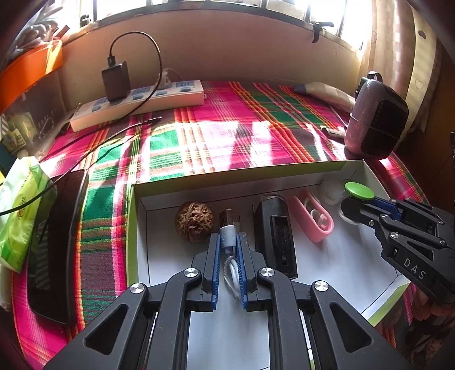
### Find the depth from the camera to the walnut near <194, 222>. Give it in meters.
About 0.113 m

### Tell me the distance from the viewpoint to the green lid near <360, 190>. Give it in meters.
About 0.131 m

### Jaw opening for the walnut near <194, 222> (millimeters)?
About 28 mm

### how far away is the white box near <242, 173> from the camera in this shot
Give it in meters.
About 0.132 m

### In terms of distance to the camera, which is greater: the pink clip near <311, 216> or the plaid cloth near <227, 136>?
The plaid cloth

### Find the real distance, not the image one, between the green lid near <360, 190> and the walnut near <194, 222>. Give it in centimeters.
About 15.0 cm

